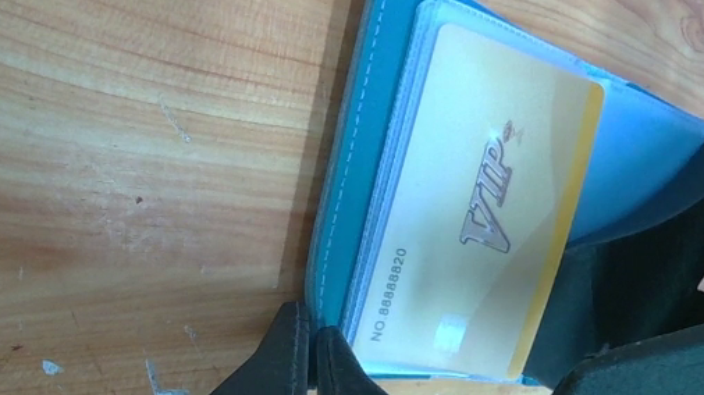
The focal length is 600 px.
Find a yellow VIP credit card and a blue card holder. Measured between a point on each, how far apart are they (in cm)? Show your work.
Yellow VIP credit card: pixel (464, 266), depth ≈ 16.4 cm
Blue card holder: pixel (651, 136), depth ≈ 18.9 cm
Gap across the image ≈ 7.8 cm
Depth gap = 18.9 − 16.4 = 2.5 cm
Total distance = √(gap across the image² + depth gap²) = √(7.8² + 2.5²) = 8.2 cm
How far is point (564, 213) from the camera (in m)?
0.17
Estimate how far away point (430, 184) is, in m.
0.15
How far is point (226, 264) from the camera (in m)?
0.14
